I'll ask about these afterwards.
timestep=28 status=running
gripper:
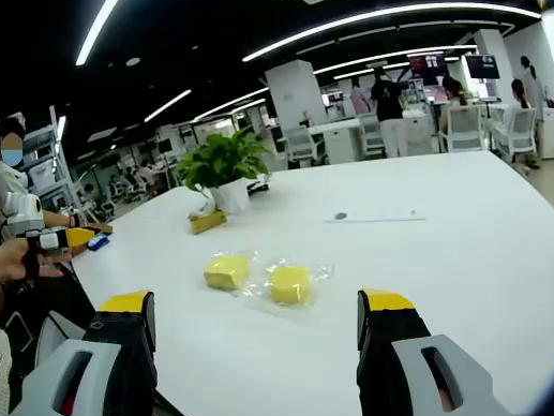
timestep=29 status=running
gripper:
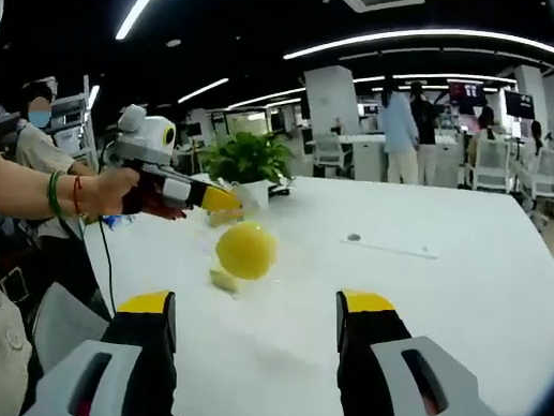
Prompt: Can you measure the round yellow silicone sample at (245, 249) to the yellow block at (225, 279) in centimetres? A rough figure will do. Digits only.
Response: 23

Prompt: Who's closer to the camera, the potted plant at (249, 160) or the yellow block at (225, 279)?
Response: yellow block

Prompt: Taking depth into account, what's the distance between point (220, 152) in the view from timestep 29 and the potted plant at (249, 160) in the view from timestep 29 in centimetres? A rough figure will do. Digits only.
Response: 12

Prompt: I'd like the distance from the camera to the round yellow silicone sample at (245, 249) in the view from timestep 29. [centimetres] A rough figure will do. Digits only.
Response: 28

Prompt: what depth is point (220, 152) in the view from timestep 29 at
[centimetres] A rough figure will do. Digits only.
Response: 82

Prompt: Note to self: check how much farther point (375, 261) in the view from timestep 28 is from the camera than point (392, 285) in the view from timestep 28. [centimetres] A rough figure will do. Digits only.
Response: 8

